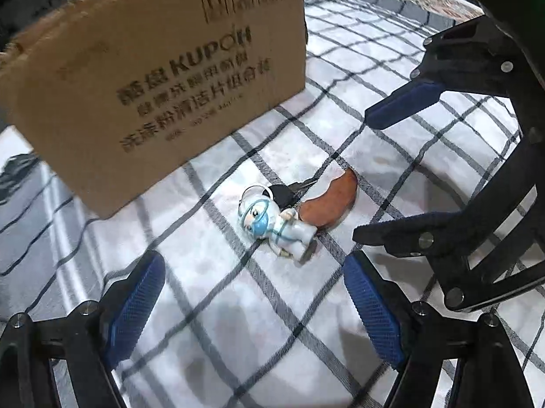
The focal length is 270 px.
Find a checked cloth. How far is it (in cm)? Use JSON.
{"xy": [252, 354], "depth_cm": 13.3}
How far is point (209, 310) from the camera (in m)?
0.15
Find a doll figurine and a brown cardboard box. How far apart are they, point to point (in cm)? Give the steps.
Doll figurine: pixel (262, 220), depth ~ 15.8 cm
Brown cardboard box: pixel (128, 81), depth ~ 14.4 cm
Offset in the image plane ~ 11.7 cm
Depth offset = 15.8 - 14.4 = 1.4 cm
Straight-line distance = sqrt(offset in the image plane**2 + depth offset**2) = sqrt(11.7**2 + 1.4**2) = 11.8 cm
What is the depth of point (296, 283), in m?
0.15
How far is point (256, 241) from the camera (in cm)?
17.6
